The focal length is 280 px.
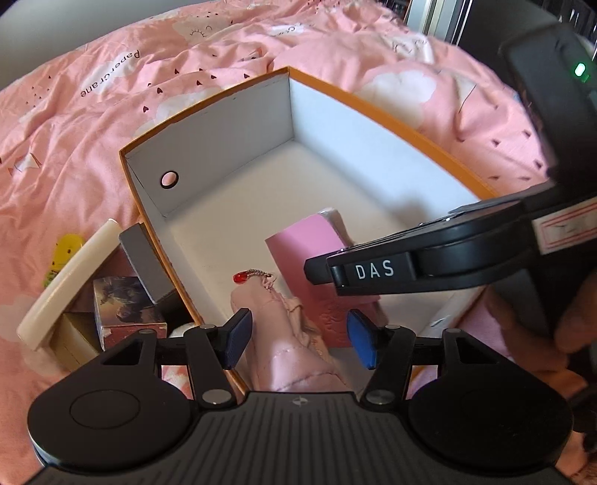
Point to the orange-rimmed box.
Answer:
[417,130]

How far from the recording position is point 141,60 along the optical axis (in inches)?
17.66

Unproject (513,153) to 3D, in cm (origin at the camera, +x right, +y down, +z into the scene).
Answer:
(28.5, -12.6, 27.3)

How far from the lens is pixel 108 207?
284mm

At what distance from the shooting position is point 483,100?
0.964 ft

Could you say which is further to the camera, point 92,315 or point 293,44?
point 293,44

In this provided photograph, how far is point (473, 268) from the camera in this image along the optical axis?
67 mm

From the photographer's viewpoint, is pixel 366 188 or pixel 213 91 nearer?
pixel 366 188

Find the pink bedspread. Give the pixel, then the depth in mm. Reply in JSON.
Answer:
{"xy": [93, 112], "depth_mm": 389}

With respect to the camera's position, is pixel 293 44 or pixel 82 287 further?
pixel 293 44

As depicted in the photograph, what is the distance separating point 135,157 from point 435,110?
356mm

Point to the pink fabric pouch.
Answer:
[283,347]

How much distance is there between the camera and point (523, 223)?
0.060 m

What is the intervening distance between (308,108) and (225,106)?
98mm

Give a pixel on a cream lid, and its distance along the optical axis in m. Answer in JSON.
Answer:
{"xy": [63, 287], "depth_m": 0.183}

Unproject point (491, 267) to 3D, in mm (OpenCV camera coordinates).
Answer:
(53, 5, 64)

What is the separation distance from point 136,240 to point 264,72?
39.9 centimetres

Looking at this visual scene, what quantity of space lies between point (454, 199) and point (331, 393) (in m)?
0.212

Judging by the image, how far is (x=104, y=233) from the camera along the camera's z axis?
0.226 meters

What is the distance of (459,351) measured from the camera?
0.257 ft

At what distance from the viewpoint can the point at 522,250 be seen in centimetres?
6.1
